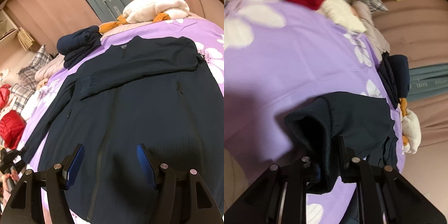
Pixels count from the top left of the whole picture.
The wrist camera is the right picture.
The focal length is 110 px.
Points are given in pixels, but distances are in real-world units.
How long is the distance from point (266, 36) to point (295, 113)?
12.3 cm

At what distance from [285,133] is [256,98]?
0.051 meters

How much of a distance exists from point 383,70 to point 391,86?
120mm

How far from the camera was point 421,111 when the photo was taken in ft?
3.795

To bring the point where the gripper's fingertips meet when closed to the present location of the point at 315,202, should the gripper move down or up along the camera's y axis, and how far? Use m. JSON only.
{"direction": "down", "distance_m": 0.089}

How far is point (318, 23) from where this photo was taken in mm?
187

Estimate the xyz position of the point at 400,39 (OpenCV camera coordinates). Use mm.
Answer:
(828, -920, 910)

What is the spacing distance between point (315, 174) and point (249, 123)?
0.255 ft

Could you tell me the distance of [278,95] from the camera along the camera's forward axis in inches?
4.14

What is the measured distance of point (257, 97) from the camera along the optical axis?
8.7 centimetres

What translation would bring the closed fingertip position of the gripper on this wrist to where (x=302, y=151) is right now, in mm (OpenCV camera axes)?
(-38, 13, -12)

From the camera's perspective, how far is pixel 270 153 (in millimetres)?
88

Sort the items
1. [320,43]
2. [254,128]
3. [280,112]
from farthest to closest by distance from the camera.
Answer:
1. [320,43]
2. [280,112]
3. [254,128]

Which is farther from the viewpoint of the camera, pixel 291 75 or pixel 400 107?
pixel 400 107

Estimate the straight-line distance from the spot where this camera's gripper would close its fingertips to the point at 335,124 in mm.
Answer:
23

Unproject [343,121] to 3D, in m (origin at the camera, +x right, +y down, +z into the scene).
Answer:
(0.011, 0.014, 0.163)

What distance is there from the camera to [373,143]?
248 mm

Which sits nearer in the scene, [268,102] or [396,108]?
[268,102]

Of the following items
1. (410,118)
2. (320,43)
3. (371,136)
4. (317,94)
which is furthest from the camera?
(410,118)

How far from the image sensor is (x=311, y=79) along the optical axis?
15.4 centimetres

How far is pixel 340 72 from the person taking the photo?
229mm

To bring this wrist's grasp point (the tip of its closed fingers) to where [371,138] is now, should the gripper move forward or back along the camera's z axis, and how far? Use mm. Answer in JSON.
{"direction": "forward", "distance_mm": 107}

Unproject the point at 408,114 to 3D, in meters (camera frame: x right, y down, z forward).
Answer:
(0.700, 0.026, 0.855)

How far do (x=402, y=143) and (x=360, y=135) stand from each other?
0.855 meters

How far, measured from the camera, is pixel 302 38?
5.91 inches

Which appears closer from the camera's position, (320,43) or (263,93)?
(263,93)

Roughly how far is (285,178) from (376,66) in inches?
27.42
